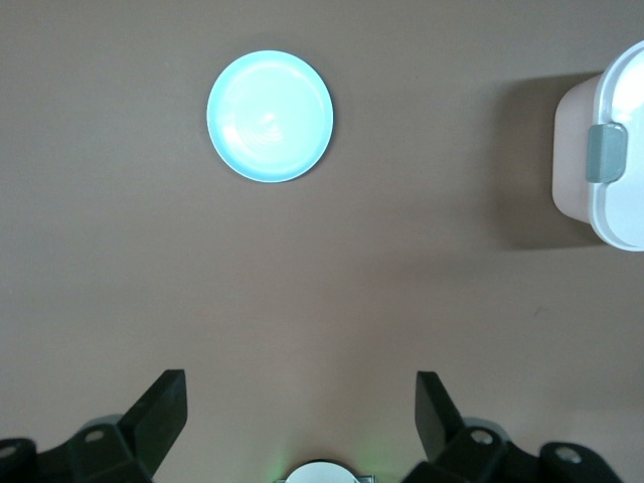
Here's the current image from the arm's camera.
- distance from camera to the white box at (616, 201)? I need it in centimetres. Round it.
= 45
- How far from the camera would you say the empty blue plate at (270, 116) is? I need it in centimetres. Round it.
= 58
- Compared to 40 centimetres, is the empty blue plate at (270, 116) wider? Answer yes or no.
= No.
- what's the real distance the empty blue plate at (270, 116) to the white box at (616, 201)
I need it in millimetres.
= 460
